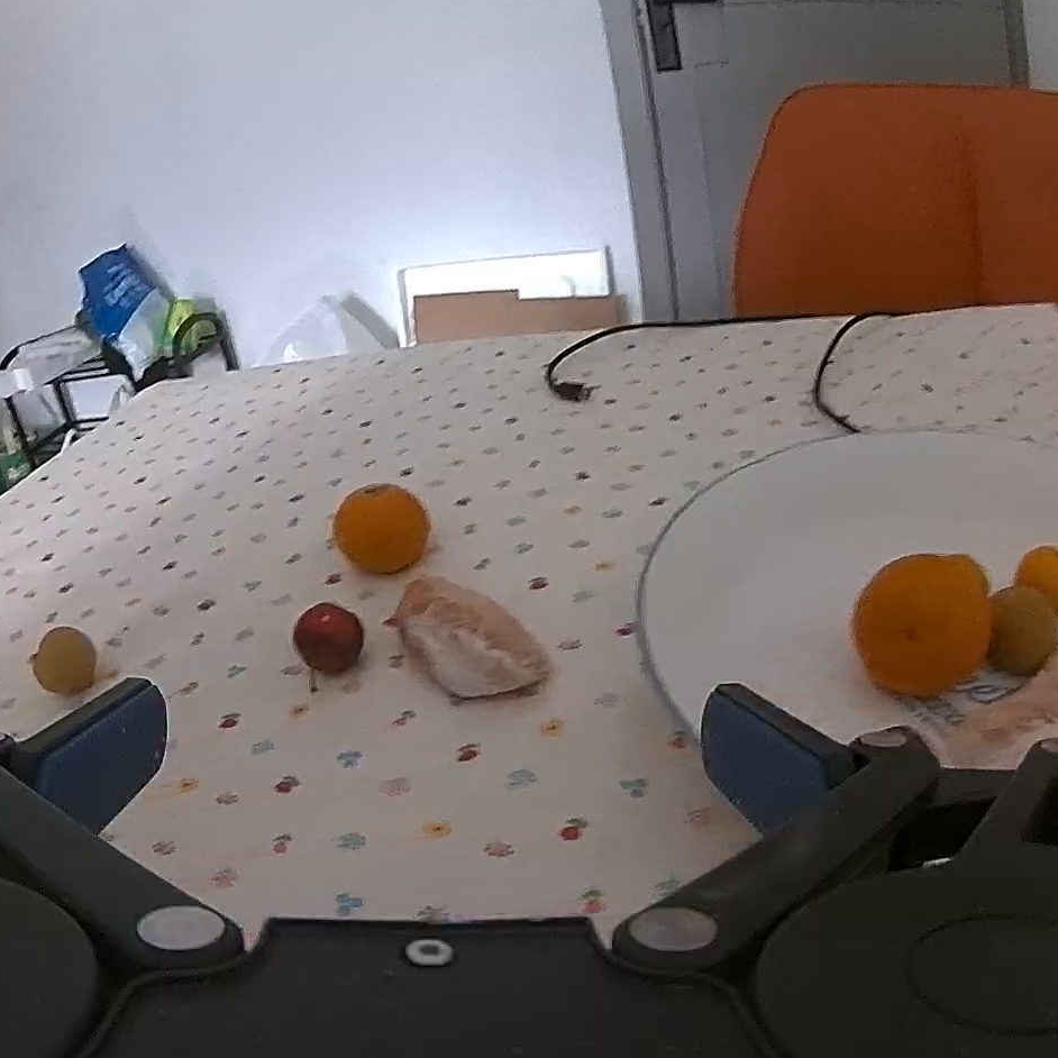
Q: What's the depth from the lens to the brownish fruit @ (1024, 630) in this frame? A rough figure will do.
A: roughly 0.20 meters
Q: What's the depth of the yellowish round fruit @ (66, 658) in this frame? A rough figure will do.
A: roughly 0.30 meters
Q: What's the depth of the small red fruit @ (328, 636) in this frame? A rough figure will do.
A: roughly 0.29 meters
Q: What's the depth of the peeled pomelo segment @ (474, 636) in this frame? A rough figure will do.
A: roughly 0.27 meters
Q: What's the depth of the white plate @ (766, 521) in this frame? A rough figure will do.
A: roughly 0.28 meters
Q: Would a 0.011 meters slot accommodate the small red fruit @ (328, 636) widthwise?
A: no
